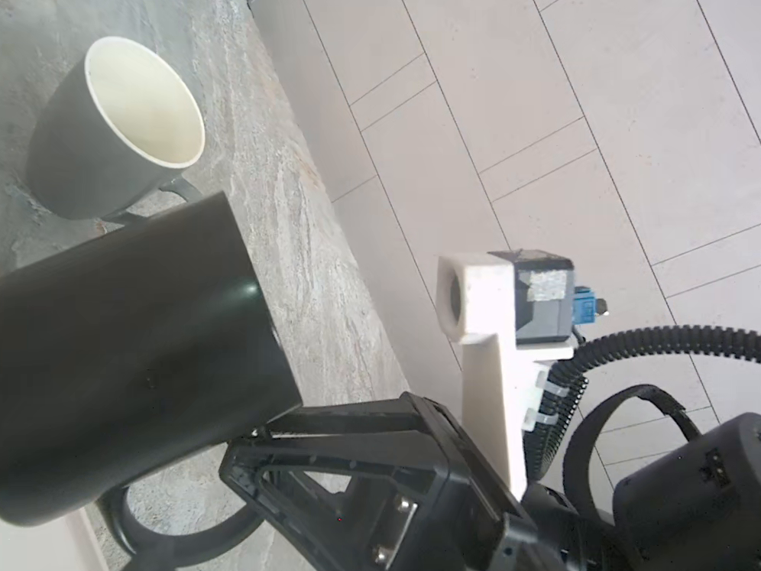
- I'm trying to aim at the mug located at (x=106, y=141) — tell me the sideways and up/down shift.
Options: 137 mm to the left; 17 mm up | 137 mm to the right; 17 mm up
- 137 mm to the left; 17 mm up
